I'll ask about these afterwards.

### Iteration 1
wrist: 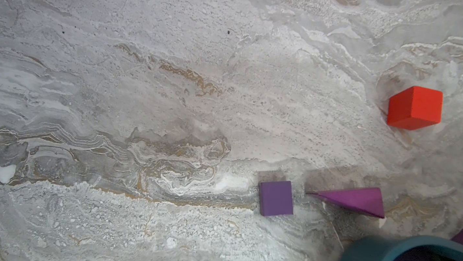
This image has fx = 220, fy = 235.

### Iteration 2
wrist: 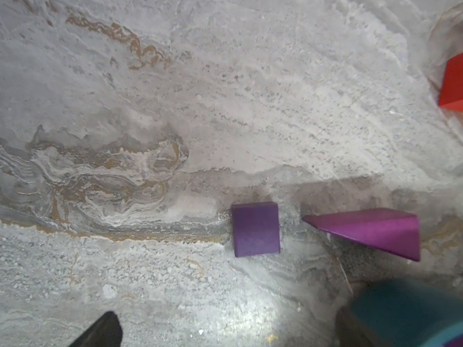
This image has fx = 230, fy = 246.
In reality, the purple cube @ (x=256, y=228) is 29 mm wide.
